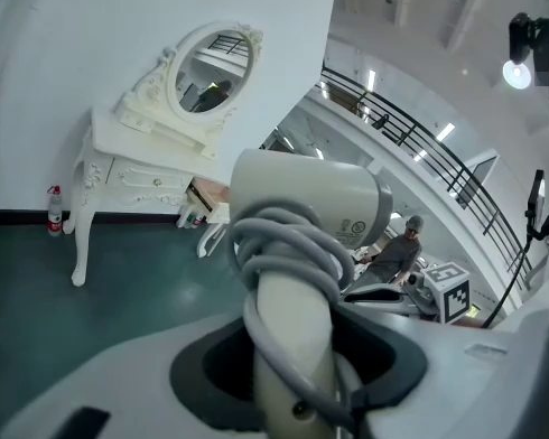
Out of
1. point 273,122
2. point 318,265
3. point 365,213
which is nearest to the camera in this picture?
point 318,265

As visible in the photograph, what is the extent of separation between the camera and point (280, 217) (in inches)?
4.17

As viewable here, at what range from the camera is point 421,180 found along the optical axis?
247.9cm

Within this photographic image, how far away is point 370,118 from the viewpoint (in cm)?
286.2

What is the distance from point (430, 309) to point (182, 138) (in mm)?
1312

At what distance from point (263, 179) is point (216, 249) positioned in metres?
1.763

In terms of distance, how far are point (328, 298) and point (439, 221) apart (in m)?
4.119

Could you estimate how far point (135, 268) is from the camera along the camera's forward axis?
94.2cm

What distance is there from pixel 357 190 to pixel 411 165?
11.714 ft

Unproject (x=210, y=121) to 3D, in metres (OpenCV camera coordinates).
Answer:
(-0.457, -0.686, 1.077)

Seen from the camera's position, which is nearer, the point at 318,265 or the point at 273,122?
the point at 318,265

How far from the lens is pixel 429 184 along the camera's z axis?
238.5 cm

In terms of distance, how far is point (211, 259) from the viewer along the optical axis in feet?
5.110

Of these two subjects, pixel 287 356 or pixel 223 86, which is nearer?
pixel 287 356

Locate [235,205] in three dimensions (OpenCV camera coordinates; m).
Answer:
(-0.027, -0.010, 0.119)

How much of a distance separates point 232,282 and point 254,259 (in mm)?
1573

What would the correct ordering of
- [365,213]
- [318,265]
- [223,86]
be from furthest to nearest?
1. [223,86]
2. [365,213]
3. [318,265]

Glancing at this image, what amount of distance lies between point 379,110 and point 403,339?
13.961 ft

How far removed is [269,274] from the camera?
0.322 feet

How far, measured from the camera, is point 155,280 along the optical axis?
994mm

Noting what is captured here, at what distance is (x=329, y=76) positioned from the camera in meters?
3.158

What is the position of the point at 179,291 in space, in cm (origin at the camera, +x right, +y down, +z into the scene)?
(-68.0, 50.4, 107.3)
